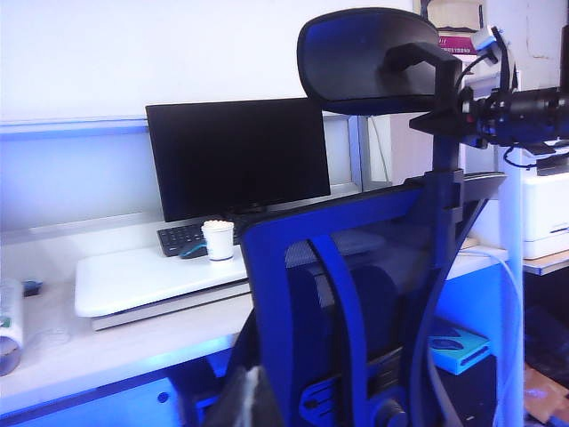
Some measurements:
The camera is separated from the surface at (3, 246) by 1088 mm.
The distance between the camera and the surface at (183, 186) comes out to 1149 mm.
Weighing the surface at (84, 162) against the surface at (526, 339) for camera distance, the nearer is the surface at (84, 162).
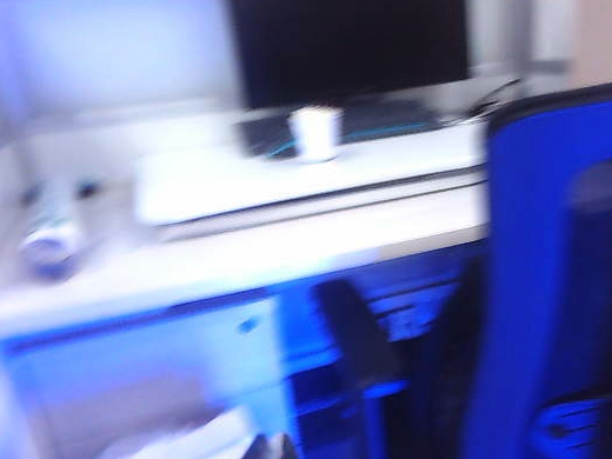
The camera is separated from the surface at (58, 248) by 720 mm.
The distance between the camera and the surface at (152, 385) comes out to 886 mm.
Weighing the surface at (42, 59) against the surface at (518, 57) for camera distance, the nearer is the surface at (42, 59).
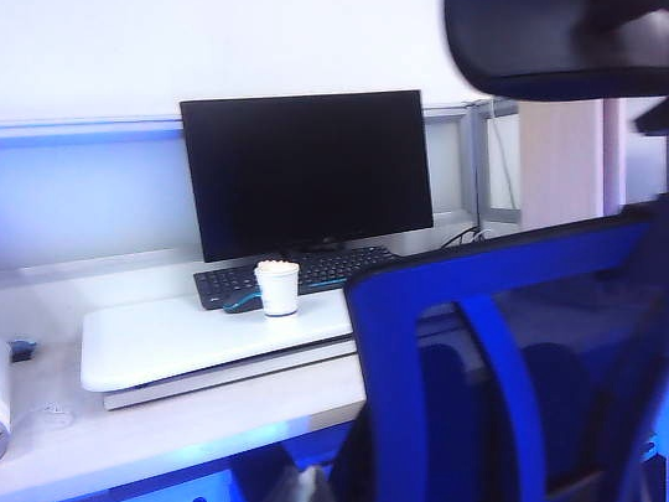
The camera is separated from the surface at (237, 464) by 818 mm.
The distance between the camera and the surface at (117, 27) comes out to 1178 mm.
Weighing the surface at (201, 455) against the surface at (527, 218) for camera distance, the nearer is the surface at (201, 455).
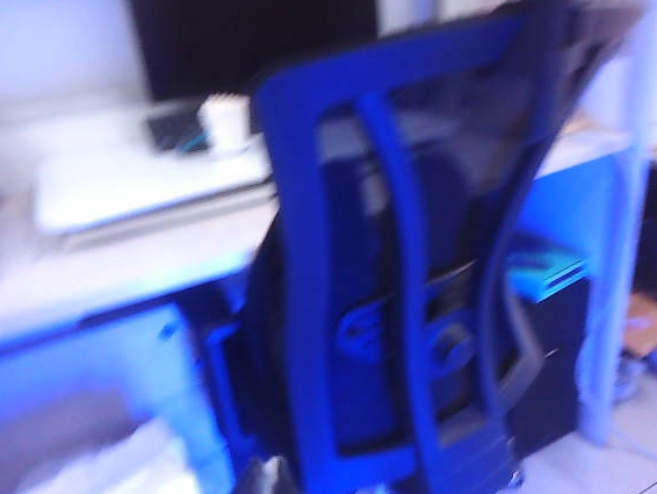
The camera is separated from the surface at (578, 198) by 1085 mm.
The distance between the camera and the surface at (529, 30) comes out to 459 mm.
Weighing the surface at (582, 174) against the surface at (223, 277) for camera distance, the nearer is the surface at (223, 277).
